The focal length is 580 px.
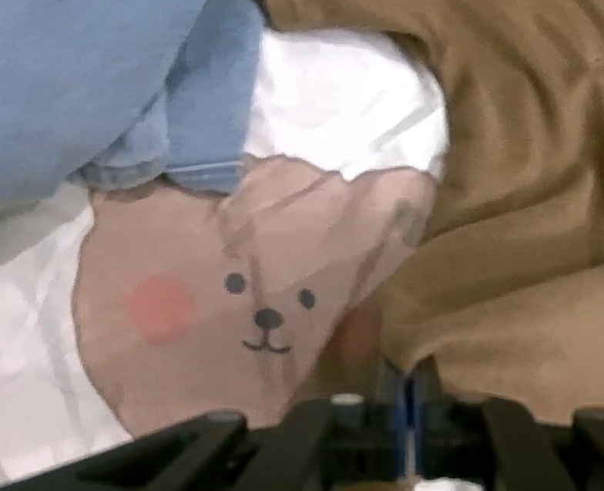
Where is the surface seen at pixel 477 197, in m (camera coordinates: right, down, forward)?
(0.103, -0.028, 0.327)

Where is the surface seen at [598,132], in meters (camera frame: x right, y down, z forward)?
(0.204, -0.079, 0.353)

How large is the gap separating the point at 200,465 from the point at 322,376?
21.9 centimetres

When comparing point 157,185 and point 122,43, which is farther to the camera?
point 157,185

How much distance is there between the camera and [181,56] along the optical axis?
1.010 feet

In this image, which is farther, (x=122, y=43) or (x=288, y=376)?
(x=288, y=376)

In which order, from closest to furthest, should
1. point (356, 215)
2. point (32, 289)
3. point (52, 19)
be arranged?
point (52, 19)
point (32, 289)
point (356, 215)

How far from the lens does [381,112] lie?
0.341 m

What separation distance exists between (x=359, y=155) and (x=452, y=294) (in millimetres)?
98

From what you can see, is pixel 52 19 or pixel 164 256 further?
pixel 164 256

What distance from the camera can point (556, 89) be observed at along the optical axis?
0.354m

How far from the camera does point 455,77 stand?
0.348 m

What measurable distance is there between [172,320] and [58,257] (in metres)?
0.070

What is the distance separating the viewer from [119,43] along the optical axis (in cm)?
23.2

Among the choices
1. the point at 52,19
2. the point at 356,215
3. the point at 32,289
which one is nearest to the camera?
the point at 52,19

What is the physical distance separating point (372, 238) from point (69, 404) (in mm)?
188

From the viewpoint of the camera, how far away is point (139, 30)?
23.5cm

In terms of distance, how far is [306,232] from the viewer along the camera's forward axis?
0.314 meters

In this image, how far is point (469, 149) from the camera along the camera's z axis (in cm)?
33.8

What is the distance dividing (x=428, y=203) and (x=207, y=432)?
0.871 ft

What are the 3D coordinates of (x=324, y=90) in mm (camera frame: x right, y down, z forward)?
(12, -93, 336)

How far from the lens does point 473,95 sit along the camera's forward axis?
13.51 inches

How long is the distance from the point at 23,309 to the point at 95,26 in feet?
0.477
